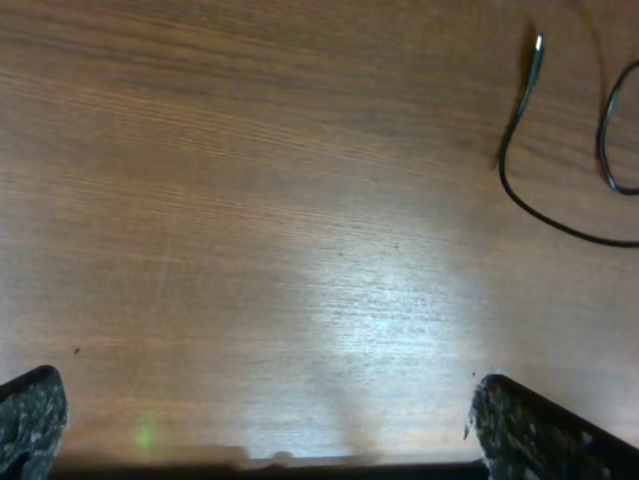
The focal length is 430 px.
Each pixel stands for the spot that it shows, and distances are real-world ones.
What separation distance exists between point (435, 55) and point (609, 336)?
0.326 meters

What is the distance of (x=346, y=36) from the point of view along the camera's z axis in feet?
0.746

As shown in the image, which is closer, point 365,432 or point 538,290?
point 538,290

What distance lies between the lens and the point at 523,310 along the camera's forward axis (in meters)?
0.370

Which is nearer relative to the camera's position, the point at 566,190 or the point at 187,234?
the point at 187,234

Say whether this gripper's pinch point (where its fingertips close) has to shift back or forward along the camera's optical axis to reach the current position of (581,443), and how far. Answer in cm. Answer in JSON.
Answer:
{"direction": "back", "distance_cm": 2.4}

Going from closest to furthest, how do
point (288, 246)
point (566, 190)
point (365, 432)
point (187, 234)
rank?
point (187, 234) < point (288, 246) < point (566, 190) < point (365, 432)

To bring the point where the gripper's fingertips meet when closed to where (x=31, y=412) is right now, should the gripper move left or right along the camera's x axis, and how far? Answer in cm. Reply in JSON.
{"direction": "left", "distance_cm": 4.5}

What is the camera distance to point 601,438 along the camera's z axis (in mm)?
71

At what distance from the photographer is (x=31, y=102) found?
0.199 m

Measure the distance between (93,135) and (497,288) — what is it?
30.2cm

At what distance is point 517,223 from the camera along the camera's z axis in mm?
321

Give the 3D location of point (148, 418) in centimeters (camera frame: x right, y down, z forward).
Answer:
(-13.2, 13.7, 32.0)

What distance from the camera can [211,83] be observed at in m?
0.219

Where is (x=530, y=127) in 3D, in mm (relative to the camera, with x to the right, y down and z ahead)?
(132, -71, 285)

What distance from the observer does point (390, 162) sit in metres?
0.270

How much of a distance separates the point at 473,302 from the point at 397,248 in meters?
0.091

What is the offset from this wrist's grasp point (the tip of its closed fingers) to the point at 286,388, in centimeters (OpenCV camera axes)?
(-1.7, 8.4, 24.8)

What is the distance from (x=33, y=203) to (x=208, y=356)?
0.504 feet

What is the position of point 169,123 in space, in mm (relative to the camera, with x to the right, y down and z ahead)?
(-79, -62, 223)

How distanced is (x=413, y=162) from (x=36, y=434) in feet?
0.791

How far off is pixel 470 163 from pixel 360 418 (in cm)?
23.6

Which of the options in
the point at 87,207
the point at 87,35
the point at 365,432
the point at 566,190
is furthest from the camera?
the point at 365,432

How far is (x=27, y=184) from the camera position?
217 millimetres

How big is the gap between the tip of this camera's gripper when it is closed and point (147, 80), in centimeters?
17.9

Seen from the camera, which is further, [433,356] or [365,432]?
[365,432]

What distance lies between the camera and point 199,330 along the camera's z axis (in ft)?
0.960
